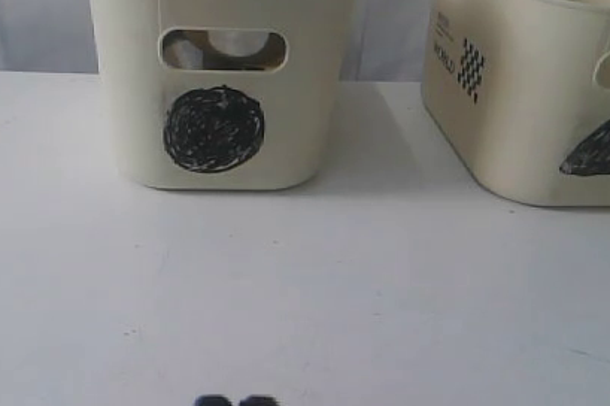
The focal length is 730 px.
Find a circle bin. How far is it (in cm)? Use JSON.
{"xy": [215, 93], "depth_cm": 46.4}
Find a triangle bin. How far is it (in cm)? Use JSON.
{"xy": [558, 63], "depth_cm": 44.5}
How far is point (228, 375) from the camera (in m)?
0.366
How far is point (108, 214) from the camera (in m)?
0.491
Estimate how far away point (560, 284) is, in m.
0.445
